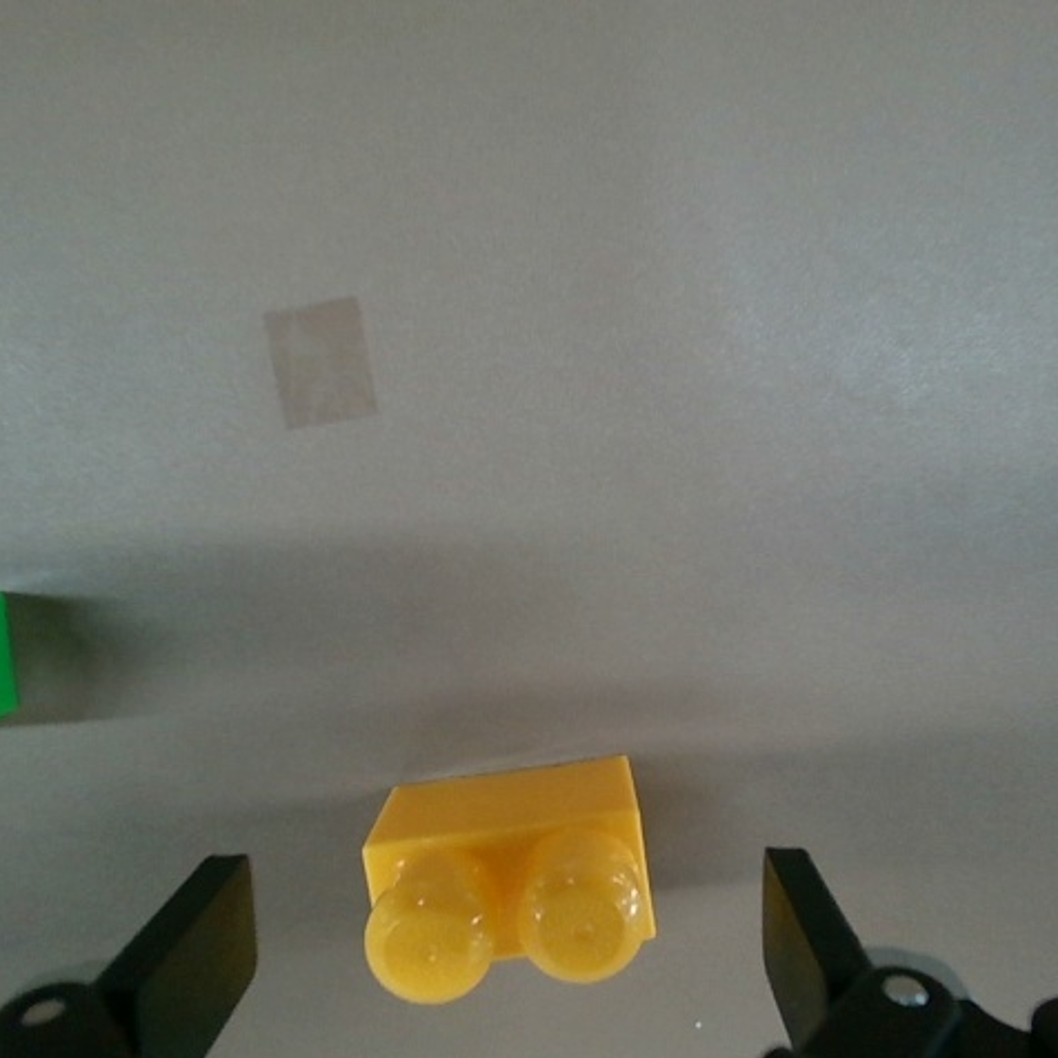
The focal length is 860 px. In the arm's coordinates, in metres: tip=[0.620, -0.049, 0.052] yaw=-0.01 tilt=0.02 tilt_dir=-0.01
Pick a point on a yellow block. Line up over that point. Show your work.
Yellow block: pixel (507, 865)
Where the gripper would land: (520, 789)
Offset right in the image ~ -0.003 m
Offset up in the image ~ -0.012 m
Image right, in the arm's axes = (cos(yaw), sin(yaw)) = (cos(-0.01), sin(-0.01)) = (1.000, -0.010)
Image up, in the arm's axes = (-sin(yaw), cos(yaw)) = (0.010, 1.000)
Move = offset right * image right + offset up * image up = -0.003 * (1.000, -0.010) + (-0.012) * (0.010, 1.000) = (-0.003, -0.012) m
New position = tip + move = (0.620, -0.049) + (-0.003, -0.012) = (0.617, -0.061) m
Length of the move = sqrt((-0.003)**2 + (-0.012)**2) = 0.012 m
Lined up to begin with (within 0.02 m)? 0.012 < 0.02, so yes
